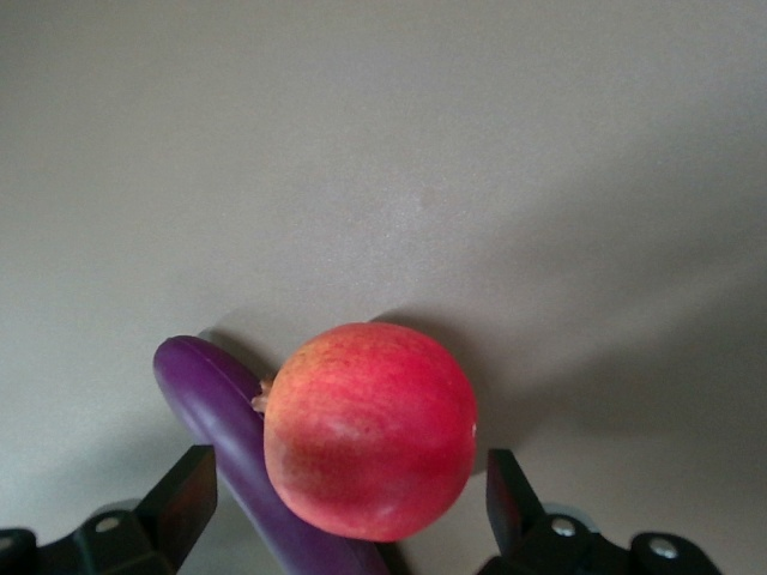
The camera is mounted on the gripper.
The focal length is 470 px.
Planning a pinch grasp: is the bright red fruit located at (372,419) narrower than the 2 in finger gap? no
